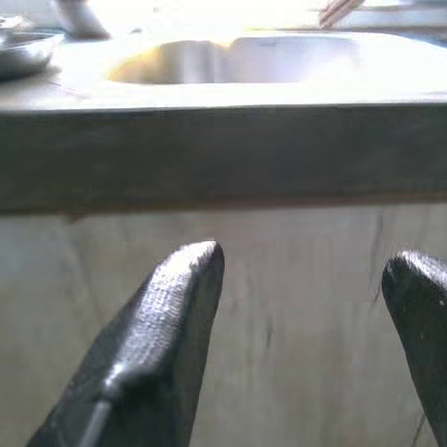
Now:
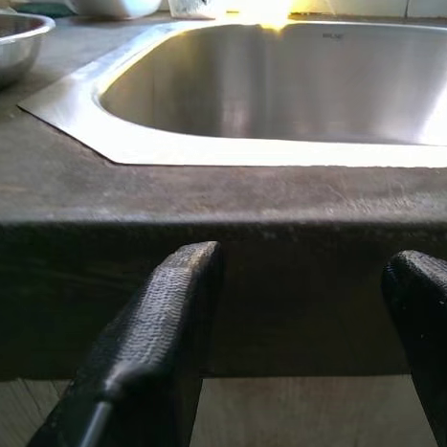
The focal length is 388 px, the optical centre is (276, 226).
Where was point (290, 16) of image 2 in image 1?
[234, 31]
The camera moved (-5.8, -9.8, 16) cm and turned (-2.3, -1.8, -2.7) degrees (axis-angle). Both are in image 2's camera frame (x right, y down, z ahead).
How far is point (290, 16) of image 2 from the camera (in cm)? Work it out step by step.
In image 1: (234, 31)
Lens distortion: small
Without the rotation = (234, 31) rotated by (2.3, 1.8, 2.7) degrees = (255, 10)
Parallax in x = 255 − 290 = -35 px
Pixels from centre = 255 − 276 = -21 px
Depth = (focal length × move right − pixels from centre × move ahead) / parallax = (388 × (-5.8) − (-21) × 16) / (-35) = (-2250.4 − (-336)) / (-35) = -1914.4 / (-35) = 54.7 cm
